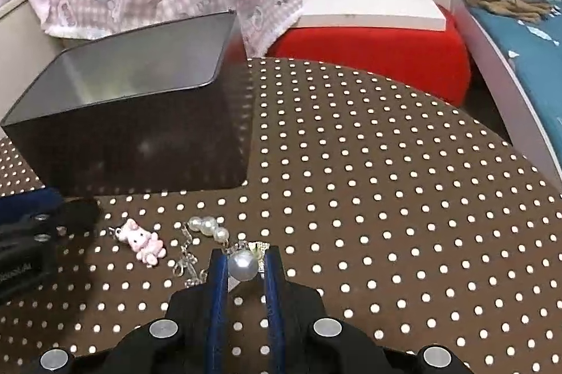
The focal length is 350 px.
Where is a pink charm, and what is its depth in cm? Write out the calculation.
Location: (143, 242)
Opposite edges: (123, 223), (159, 259)
Apparent span = √((159 − 123)² + (259 − 223)²) = 51 px
Real span ≈ 2.6 cm
Distance = focal length × real span / apparent span = 350 × 2.6 / 51 = 17.8 cm
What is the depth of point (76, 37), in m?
0.79
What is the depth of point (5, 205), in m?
0.18
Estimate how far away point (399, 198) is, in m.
0.17
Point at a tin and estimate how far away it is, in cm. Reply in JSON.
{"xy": [134, 134], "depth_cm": 17.4}
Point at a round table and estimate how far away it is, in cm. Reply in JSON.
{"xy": [420, 254], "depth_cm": 14.8}
